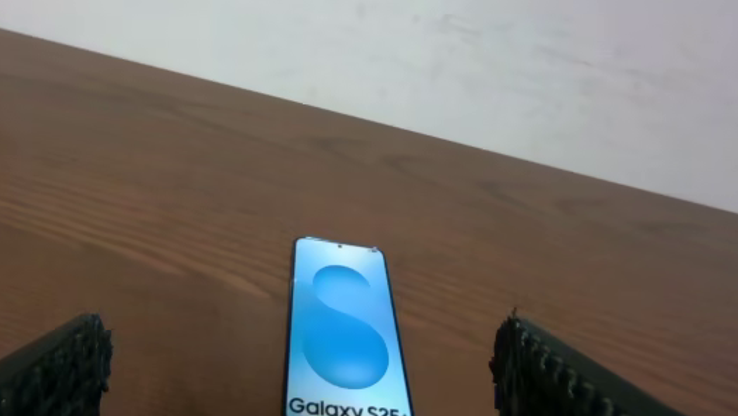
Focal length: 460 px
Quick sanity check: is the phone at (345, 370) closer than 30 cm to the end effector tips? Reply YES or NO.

YES

